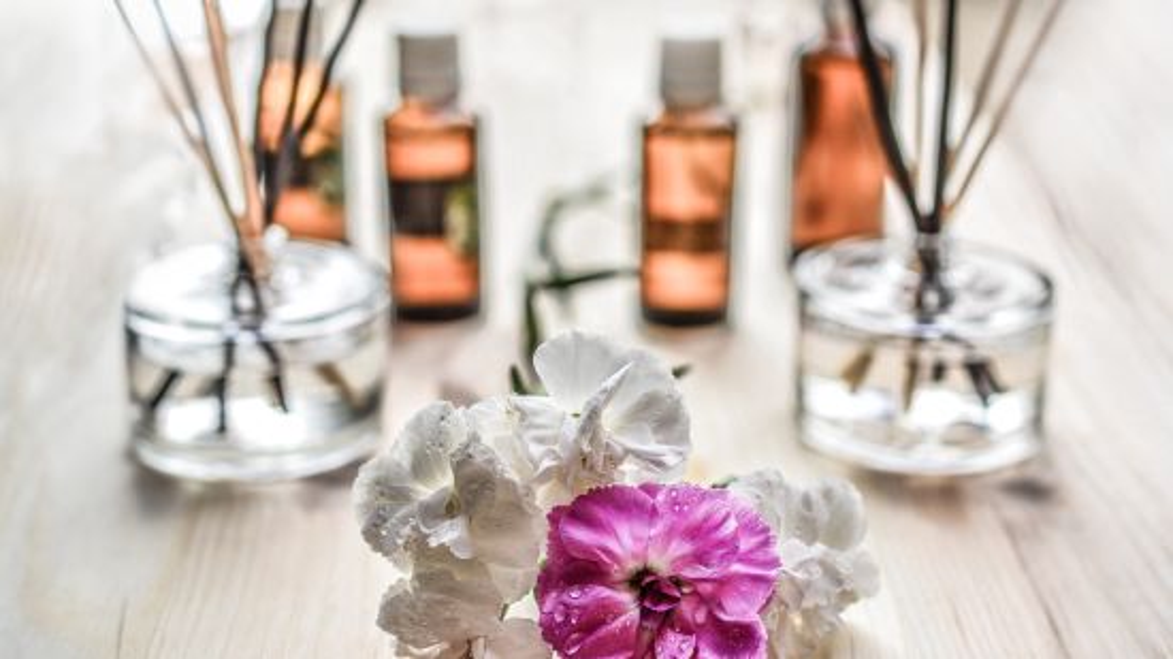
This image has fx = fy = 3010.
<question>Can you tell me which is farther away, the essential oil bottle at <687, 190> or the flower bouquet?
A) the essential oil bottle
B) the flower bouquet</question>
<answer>A) the essential oil bottle</answer>
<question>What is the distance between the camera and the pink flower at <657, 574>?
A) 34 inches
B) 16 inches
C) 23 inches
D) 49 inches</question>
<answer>C) 23 inches</answer>
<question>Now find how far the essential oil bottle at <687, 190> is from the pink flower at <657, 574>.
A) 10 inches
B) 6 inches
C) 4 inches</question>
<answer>A) 10 inches</answer>
